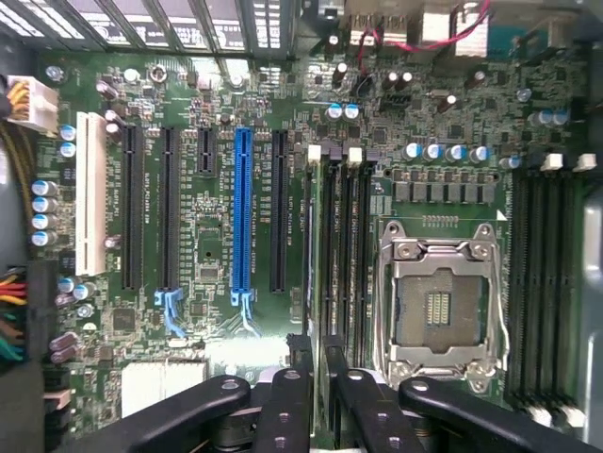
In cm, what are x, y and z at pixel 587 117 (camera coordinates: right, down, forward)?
(17.5, -6.9, 22.4)

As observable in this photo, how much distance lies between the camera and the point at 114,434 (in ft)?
0.250

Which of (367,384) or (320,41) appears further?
(320,41)

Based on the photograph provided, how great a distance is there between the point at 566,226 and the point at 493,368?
9.7cm

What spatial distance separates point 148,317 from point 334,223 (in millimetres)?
121

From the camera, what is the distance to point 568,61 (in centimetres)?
22.5

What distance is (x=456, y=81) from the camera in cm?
22.0

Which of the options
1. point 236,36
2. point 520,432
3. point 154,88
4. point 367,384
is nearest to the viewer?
point 520,432

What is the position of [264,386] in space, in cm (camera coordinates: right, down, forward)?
(-1.0, 4.4, 10.5)

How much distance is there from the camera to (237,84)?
212 mm

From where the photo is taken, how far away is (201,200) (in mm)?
213

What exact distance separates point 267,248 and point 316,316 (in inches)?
1.89

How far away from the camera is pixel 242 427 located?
0.307 feet

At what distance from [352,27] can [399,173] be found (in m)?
0.084

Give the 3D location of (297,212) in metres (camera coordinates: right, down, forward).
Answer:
(-0.002, -0.011, 0.217)

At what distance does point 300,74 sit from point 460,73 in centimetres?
9.3

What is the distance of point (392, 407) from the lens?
0.292 ft

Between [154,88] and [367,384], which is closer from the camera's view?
[367,384]

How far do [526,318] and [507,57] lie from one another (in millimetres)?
158

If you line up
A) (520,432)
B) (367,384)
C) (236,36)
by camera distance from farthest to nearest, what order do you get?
(236,36) → (367,384) → (520,432)

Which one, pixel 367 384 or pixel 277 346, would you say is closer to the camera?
pixel 367 384

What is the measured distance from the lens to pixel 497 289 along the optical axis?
0.220 metres

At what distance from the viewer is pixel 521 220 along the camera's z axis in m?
0.222
